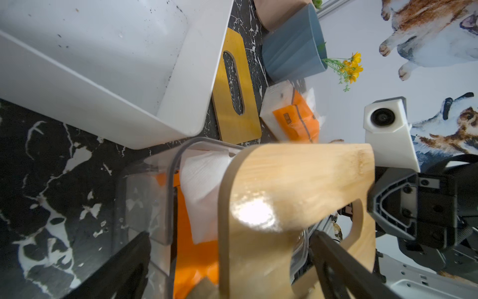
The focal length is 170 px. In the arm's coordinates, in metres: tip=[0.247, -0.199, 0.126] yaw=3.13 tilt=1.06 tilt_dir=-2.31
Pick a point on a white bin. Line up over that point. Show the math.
White bin: pixel (110, 65)
Where the gripper would land: (234, 240)
Gap right in the picture ≈ -0.051 m
Gap up in the picture ≈ 0.136 m
Picture right, in the arm's axes = (cos(yaw), sin(yaw)) = (cos(3.13), sin(3.13)) = (-1.000, 0.012)
Picture up, in the arm's axes = (-sin(yaw), cos(yaw)) = (-0.012, -1.000)
Move = gap right · picture right + gap up · picture up = -0.051 · (-1.000, 0.012) + 0.136 · (-0.012, -1.000) = (0.049, -0.137) m
New position = tip + move = (0.247, -0.199) + (0.049, -0.137) = (0.296, -0.336) m
Distance to move = √(0.049² + (-0.137)²) = 0.145 m
Already lined up (within 0.02 m)? 0.145 ≥ 0.02, so no
